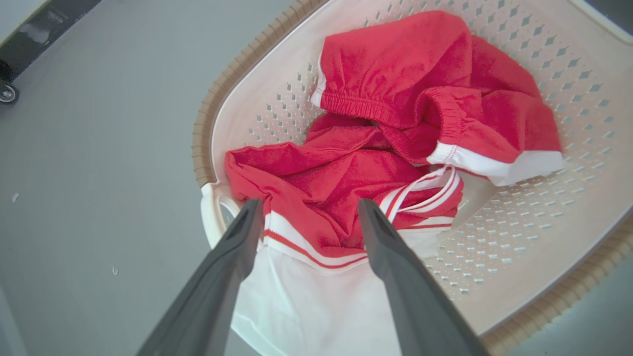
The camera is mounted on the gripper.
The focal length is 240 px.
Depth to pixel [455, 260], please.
218 millimeters or so.
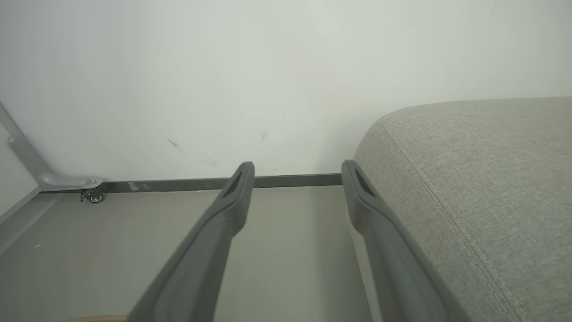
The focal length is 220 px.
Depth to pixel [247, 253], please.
569 millimeters or so.
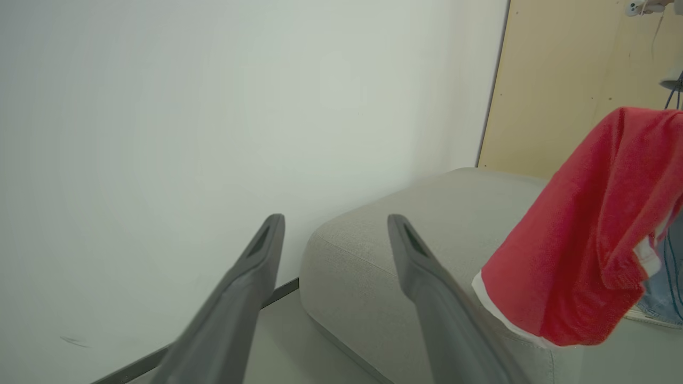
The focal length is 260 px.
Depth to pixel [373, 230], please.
619 millimeters or so.
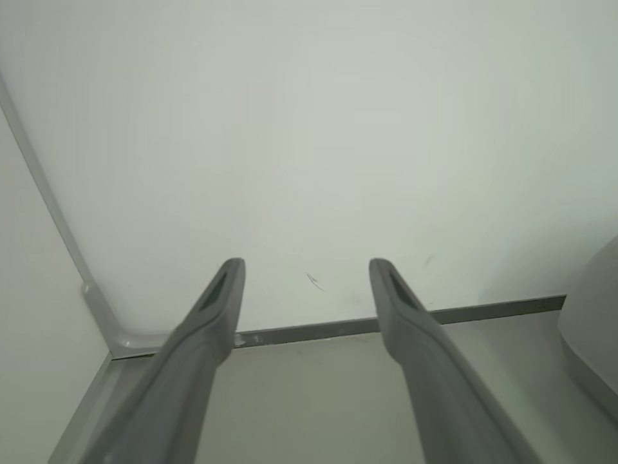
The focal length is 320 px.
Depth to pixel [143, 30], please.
526 millimeters or so.
